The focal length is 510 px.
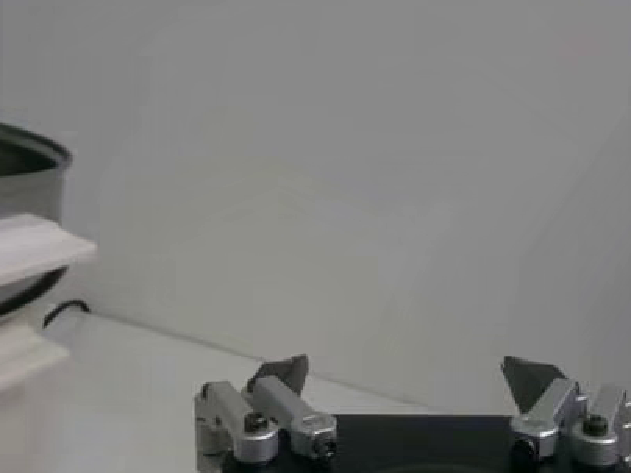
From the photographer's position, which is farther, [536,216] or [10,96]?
[10,96]

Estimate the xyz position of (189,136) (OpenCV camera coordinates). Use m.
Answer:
(-0.130, -0.105, 0.562)

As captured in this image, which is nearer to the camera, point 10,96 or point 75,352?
point 75,352

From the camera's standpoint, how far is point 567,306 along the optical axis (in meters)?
0.465

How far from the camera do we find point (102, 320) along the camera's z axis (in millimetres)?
620

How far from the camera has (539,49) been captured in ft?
1.423

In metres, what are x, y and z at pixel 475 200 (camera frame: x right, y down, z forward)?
(0.154, -0.035, 0.477)

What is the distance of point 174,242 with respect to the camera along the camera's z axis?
0.589m

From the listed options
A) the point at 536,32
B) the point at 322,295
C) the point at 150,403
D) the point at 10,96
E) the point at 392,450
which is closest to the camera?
the point at 392,450

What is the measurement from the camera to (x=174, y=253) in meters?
0.591

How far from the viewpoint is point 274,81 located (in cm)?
52.4

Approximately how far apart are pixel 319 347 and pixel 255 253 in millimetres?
122

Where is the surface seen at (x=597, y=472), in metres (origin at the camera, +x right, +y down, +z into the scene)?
(0.079, 0.066, 0.132)

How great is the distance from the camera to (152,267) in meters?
0.603

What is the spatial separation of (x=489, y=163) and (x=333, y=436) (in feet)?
1.246

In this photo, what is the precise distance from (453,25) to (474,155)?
0.119 meters

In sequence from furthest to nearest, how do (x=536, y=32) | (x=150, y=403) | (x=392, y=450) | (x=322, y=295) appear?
(x=322, y=295), (x=150, y=403), (x=536, y=32), (x=392, y=450)

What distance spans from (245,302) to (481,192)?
27.9 centimetres

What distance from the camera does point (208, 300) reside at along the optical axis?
0.589 metres

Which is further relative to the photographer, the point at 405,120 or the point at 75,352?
the point at 75,352

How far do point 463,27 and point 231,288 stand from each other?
1.167 feet

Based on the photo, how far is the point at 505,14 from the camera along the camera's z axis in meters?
0.439

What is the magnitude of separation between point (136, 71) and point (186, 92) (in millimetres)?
60
